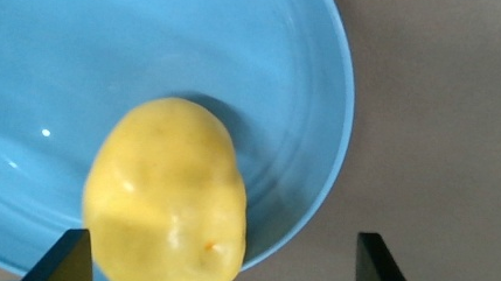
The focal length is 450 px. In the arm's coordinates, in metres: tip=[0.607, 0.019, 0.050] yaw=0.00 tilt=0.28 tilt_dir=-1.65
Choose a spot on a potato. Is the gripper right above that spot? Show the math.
Potato: pixel (167, 204)
Spot straight below the gripper: (229, 223)
Offset right in the picture ≈ -0.021 m
Offset up in the picture ≈ 0.016 m
Picture right, in the arm's axes = (cos(yaw), sin(yaw)) = (cos(0.00), sin(0.00)) = (1.000, 0.000)
Picture up, in the arm's axes = (-sin(yaw), cos(yaw)) = (0.000, 1.000)
Move = offset right × picture right + offset up × picture up = -0.021 × (1.000, 0.000) + 0.016 × (0.000, 1.000) = (-0.021, 0.016) m
New position = tip + move = (0.607, 0.019) + (-0.021, 0.016) = (0.586, 0.035) m
Distance to move = √((-0.021)² + 0.016²) = 0.026 m
Lined up (within 0.02 m)? 0.026 ≥ 0.02, so no
